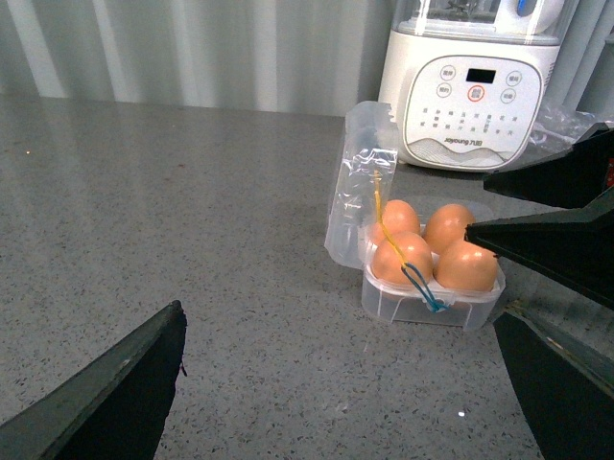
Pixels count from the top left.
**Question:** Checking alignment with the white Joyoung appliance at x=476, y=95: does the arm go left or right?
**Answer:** right

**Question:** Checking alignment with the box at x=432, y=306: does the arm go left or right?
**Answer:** right

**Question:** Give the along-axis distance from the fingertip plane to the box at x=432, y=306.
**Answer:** 12.7 cm

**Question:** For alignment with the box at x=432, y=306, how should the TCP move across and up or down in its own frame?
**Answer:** right 7.8 cm, down 10.5 cm

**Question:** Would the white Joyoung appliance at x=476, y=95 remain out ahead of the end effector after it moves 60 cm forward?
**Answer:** no

